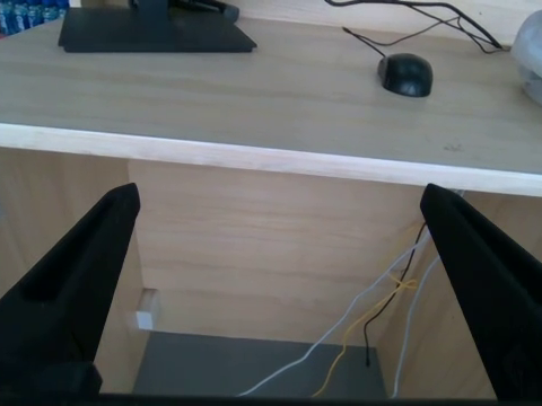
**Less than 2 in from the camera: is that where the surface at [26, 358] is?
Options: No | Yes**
No

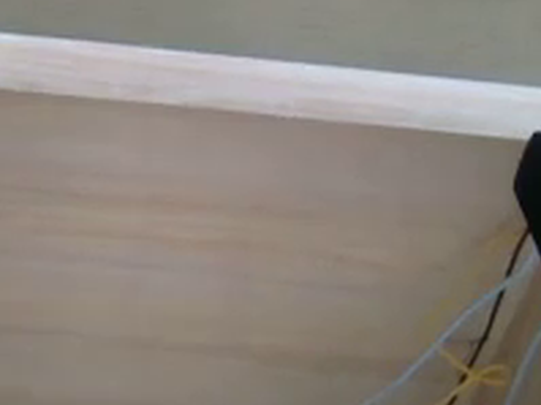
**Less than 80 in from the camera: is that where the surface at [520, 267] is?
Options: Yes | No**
Yes

